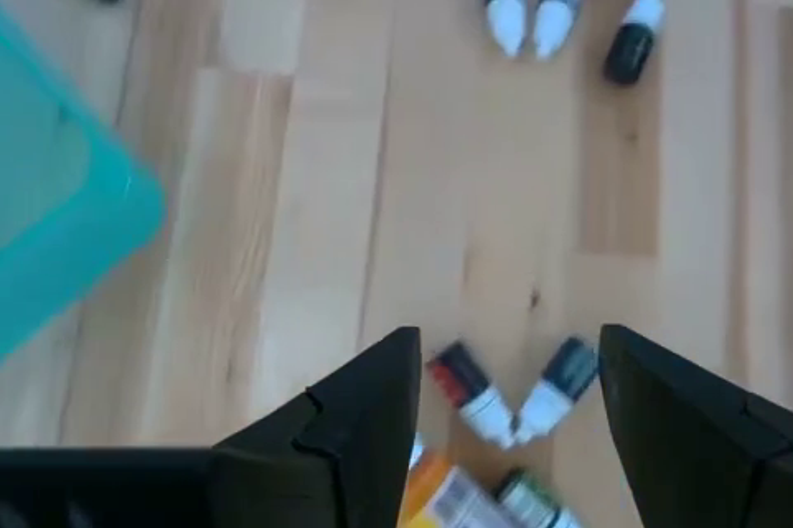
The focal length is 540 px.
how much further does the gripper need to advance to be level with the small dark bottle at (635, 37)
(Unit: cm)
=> 17.2
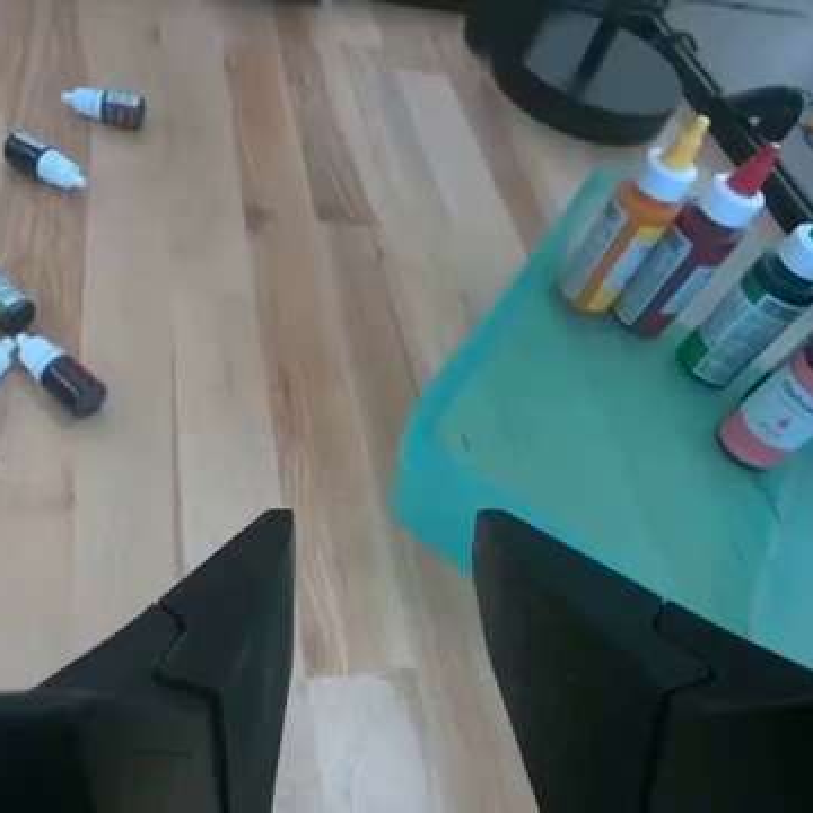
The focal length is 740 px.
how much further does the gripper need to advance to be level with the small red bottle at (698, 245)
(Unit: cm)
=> 28.9
